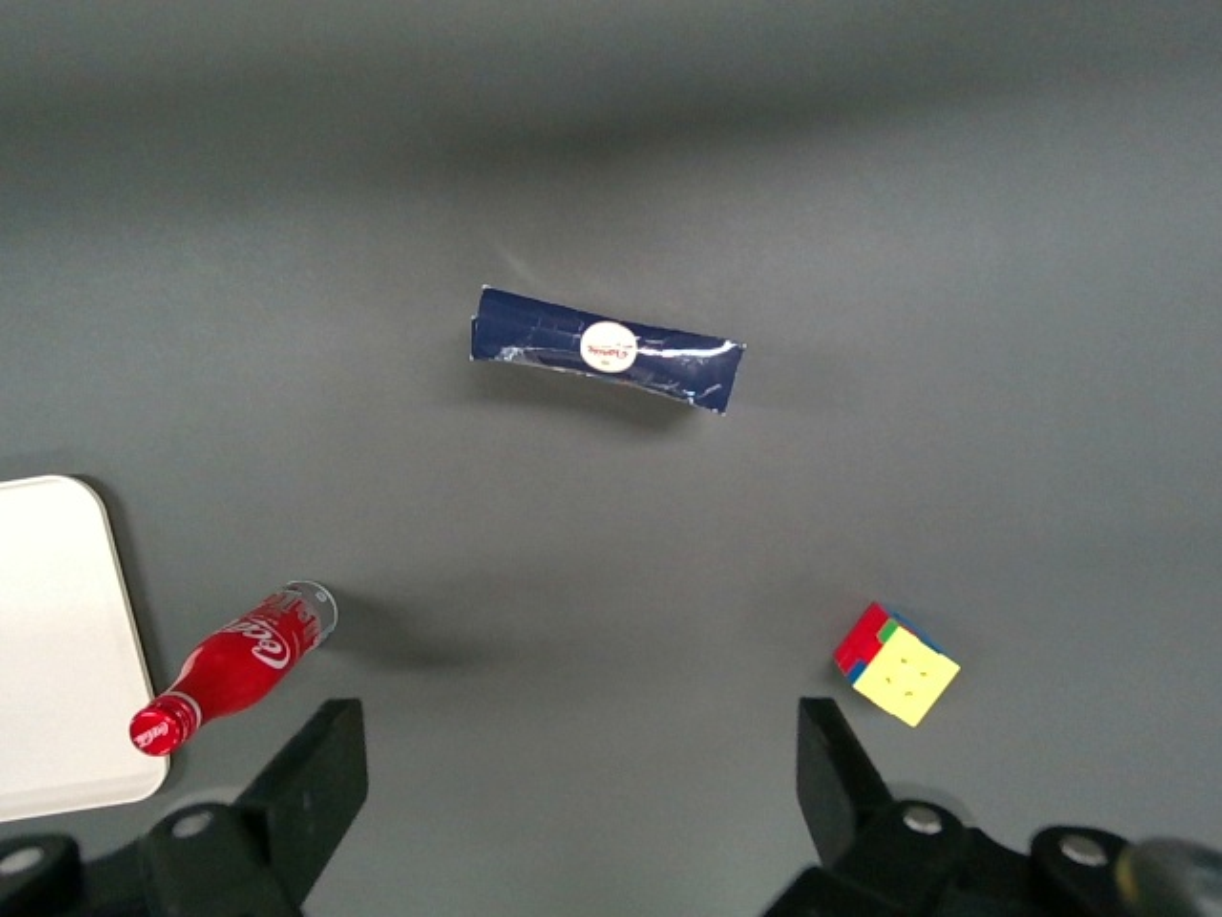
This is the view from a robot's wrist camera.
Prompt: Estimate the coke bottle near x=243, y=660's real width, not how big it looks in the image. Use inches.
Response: About 2.0 inches

